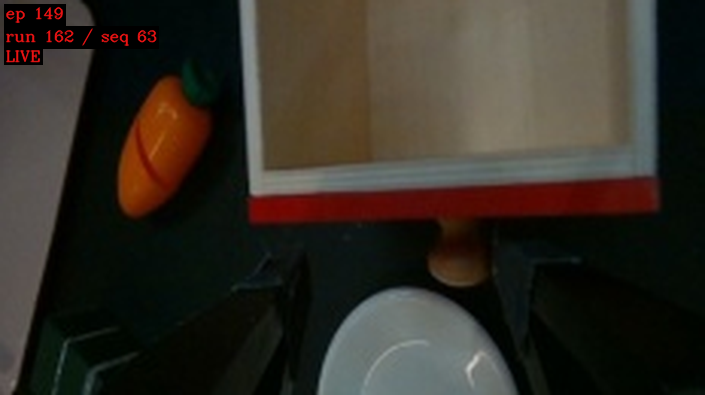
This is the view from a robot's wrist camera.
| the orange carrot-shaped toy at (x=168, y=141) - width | 36mm |
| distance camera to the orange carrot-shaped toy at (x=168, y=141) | 235mm |
